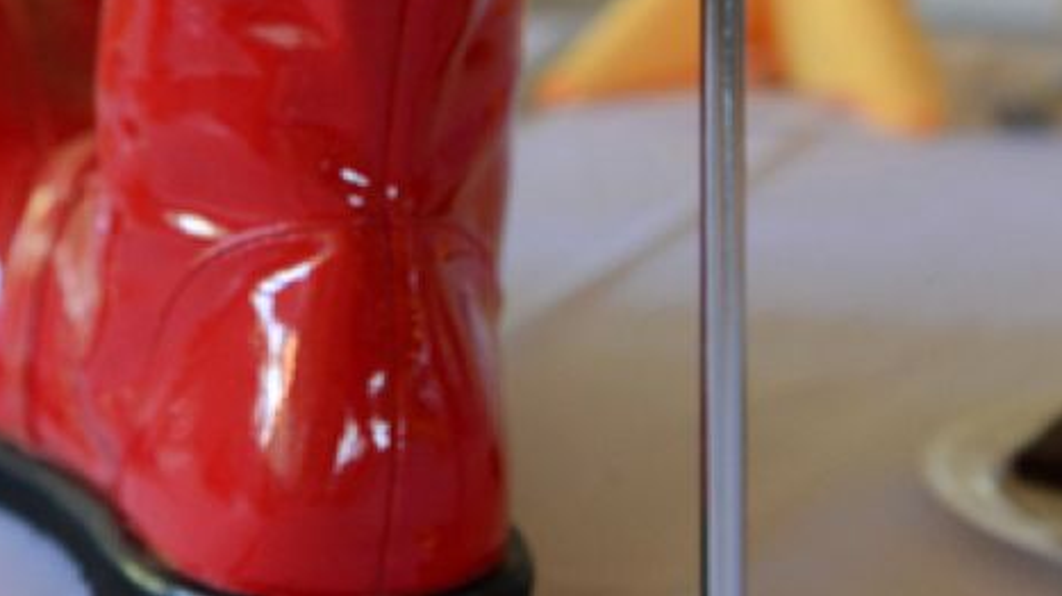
- distance the red patent leather boot located at (223, 276) to the folded napkin located at (785, 28): 710 millimeters.
- the red patent leather boot depth from viewpoint: 861 millimeters.
- the folded napkin located at (785, 28) camera range: 1541 millimeters.
